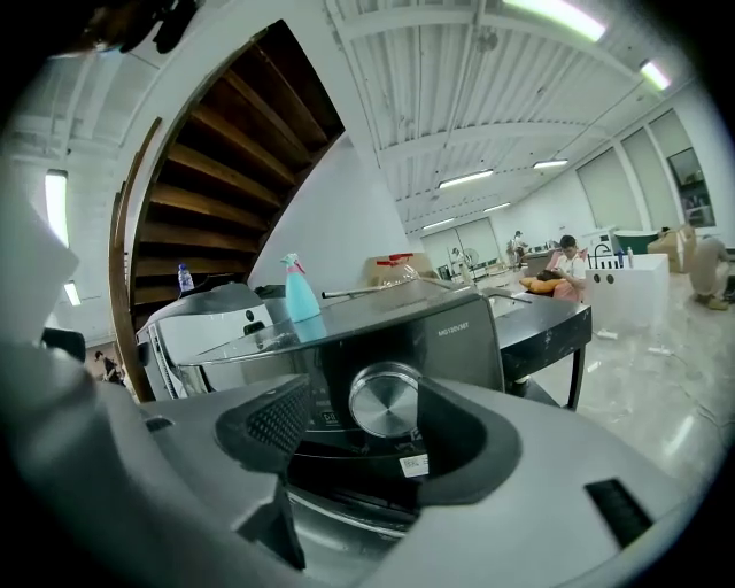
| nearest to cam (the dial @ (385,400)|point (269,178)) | the dial @ (385,400) |
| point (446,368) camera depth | 13.1 centimetres |
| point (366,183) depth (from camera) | 162.3 centimetres |
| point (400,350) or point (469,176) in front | point (400,350) |
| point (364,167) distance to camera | 160.6 centimetres |
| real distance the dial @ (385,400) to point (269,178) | 191.9 centimetres |
